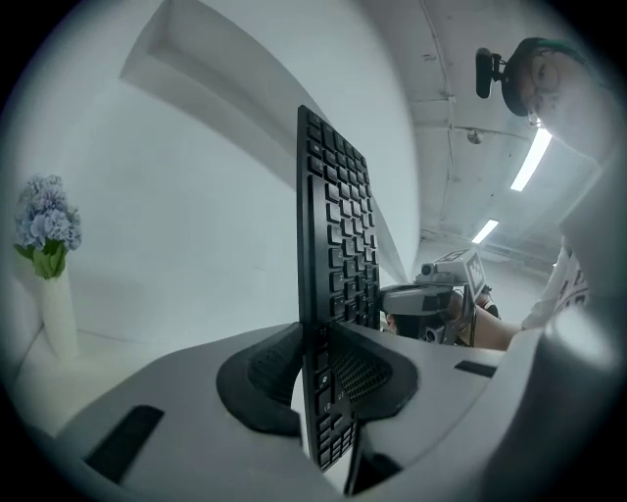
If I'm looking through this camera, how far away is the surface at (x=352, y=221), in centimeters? I'd estimate 14.0 centimeters.
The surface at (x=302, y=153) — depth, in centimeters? The depth is 12.0 centimeters.
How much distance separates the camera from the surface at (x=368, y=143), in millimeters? Looks like 552 millimeters.
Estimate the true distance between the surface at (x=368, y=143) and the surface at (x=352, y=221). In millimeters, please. It comes to 640 millimeters.
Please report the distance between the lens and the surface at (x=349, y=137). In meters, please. Close to 0.439 meters.
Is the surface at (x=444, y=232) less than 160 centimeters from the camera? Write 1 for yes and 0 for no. 0
